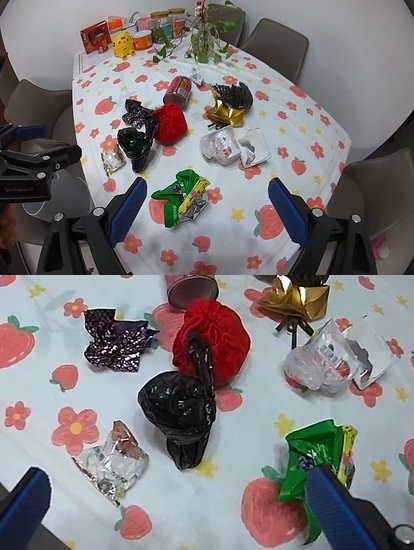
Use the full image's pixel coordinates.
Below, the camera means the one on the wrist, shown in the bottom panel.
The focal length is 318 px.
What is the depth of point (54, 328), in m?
0.390
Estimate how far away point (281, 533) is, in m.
0.284
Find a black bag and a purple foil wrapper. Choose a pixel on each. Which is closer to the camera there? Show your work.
Black bag: pixel (181, 414), depth: about 26.2 cm
Purple foil wrapper: pixel (117, 347), depth: about 34.6 cm
Depths: 26.2 < 34.6
Closer: black bag
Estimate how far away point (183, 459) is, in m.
0.301
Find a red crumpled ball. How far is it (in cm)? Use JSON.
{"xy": [212, 342], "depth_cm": 31.3}
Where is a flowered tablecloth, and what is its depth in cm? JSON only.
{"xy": [11, 296], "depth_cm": 41.7}
